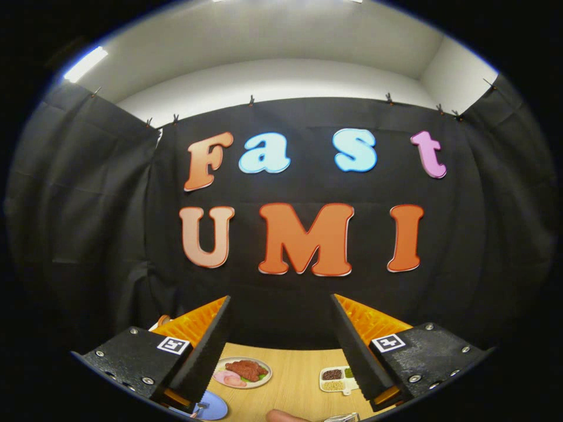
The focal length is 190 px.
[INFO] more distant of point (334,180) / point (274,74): point (274,74)
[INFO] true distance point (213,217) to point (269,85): 84 cm
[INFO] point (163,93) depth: 101 cm
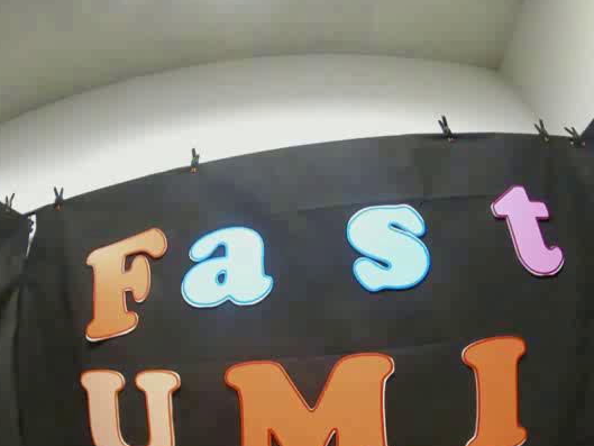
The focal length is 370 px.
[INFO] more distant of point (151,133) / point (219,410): point (151,133)
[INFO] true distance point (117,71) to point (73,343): 148 cm
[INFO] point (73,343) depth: 63 cm
